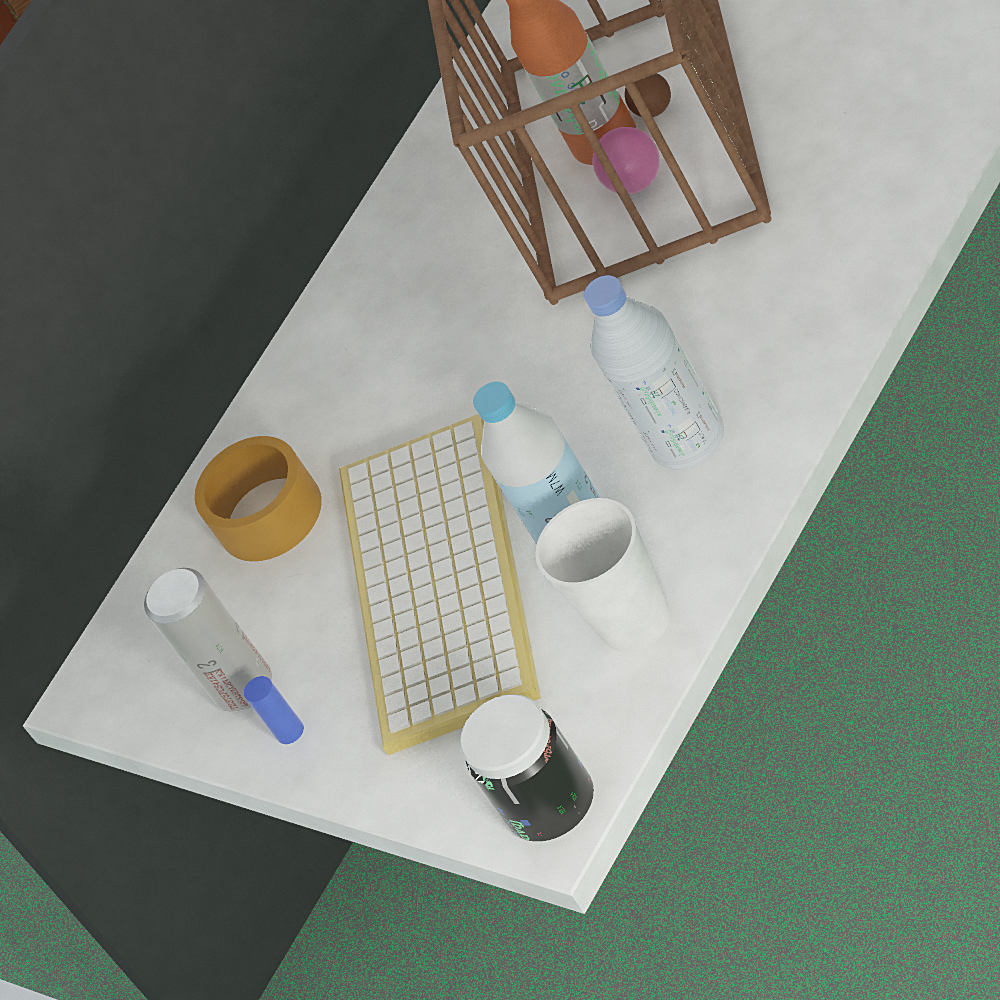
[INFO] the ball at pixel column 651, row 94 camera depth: 3.54 m
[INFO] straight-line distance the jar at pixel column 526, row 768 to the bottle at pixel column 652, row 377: 0.35 m
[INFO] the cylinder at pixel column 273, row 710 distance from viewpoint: 3.27 m
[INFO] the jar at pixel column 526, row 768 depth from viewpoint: 3.08 m
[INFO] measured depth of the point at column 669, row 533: 3.28 m
